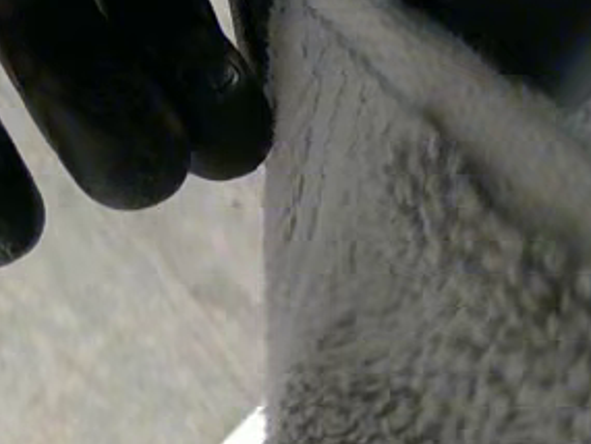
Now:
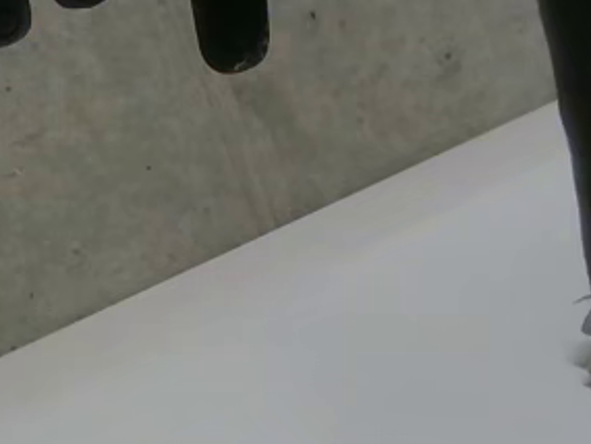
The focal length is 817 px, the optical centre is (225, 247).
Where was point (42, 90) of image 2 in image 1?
[31, 354]
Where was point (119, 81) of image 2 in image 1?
[93, 323]
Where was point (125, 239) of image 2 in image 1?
out of view
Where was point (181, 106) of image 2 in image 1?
[151, 324]
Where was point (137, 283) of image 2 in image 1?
out of view
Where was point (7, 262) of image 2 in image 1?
out of view
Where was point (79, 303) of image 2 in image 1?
out of view
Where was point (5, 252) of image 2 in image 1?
out of view
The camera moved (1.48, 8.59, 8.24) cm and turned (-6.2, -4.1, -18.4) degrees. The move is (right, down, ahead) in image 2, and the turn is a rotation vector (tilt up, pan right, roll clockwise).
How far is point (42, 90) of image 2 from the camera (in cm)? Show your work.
Same point in image 1: (31, 354)
Lens distortion: small
With the camera's turn undone = (31, 354) rotated by (6.2, 4.1, 18.4) degrees = (82, 209)
Shift in y = 209 - 90 = 119 px
Pixels from centre = 209 - 247 = -38 px
Depth = (focal length × move down - pixels from centre × move ahead) / shift = (817 × 8.59 - (-38) × 8.24) / 119 = (7018.03 - (-313.12)) / 119 = 7331.15 / 119 = 61.6 cm
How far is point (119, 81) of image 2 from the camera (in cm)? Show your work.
Same point in image 1: (93, 323)
Lens distortion: small
With the camera's turn undone = (93, 323) rotated by (6.2, 4.1, 18.4) degrees = (149, 200)
Shift in y = 200 - 81 = 119 px
Pixels from centre = 200 - 247 = -47 px
Depth = (focal length × move down - pixels from centre × move ahead) / shift = (817 × 8.59 - (-47) × 8.24) / 119 = (7018.03 - (-387.28)) / 119 = 7405.31 / 119 = 62.2 cm
